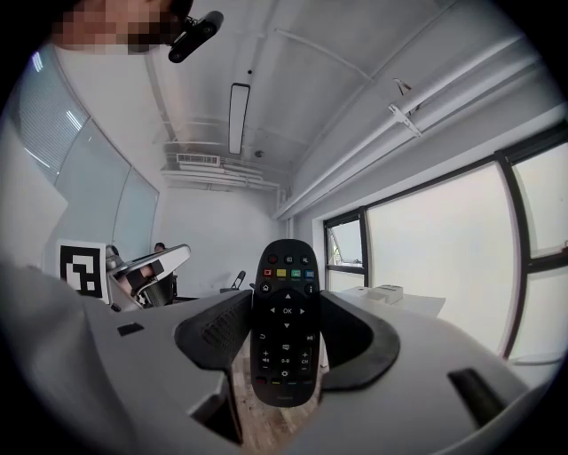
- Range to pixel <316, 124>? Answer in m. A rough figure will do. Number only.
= 1.94
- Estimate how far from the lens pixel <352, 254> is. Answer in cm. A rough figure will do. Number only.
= 216
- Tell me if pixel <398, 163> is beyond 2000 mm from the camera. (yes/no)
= no
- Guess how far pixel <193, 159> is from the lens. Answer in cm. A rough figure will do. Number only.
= 231
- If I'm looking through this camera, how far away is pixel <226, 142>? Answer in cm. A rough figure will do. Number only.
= 238
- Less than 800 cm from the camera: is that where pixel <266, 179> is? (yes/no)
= yes
